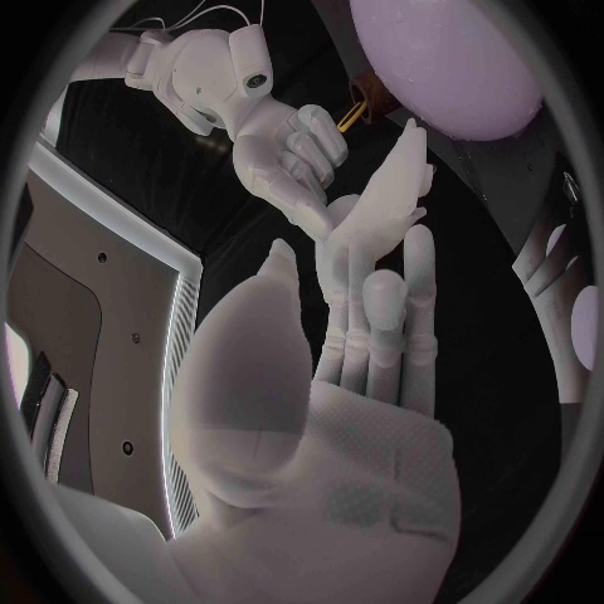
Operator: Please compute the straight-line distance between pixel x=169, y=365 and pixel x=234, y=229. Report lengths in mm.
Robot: 958 millimeters
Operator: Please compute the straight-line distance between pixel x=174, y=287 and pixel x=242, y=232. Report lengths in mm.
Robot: 687 millimeters
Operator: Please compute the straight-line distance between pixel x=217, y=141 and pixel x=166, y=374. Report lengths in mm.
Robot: 1303 millimeters
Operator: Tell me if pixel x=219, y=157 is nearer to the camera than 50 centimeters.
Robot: No
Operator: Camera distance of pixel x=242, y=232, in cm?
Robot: 111.5 centimeters
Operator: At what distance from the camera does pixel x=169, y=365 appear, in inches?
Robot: 39.3 inches
